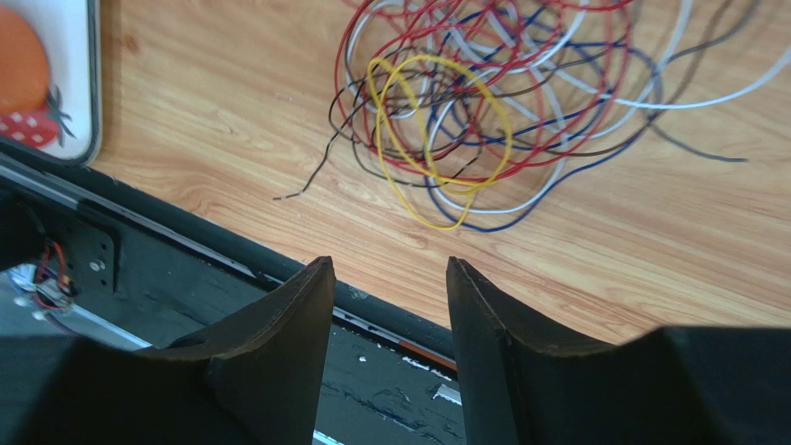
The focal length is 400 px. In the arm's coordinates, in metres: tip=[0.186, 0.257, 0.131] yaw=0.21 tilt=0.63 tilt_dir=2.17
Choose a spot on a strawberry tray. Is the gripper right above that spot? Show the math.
Strawberry tray: pixel (56, 131)
Going straight down, the gripper lands at: (441, 192)
Error right in the image ≈ -0.329 m
Error up in the image ≈ 0.036 m
Image right, in the arm's axes = (cos(yaw), sin(yaw)) = (cos(0.21), sin(0.21)) = (0.978, 0.208)
Image up, in the arm's axes = (-sin(yaw), cos(yaw)) = (-0.208, 0.978)
Move = error right × image right + error up × image up = -0.329 × (0.978, 0.208) + 0.036 × (-0.208, 0.978) = (-0.329, -0.033) m
New position = tip + move = (0.186, 0.257) + (-0.329, -0.033) = (-0.143, 0.224) m
Distance to move = √((-0.329)² + (-0.033)²) = 0.331 m
Lined up (within 0.02 m)? 0.331 ≥ 0.02, so no
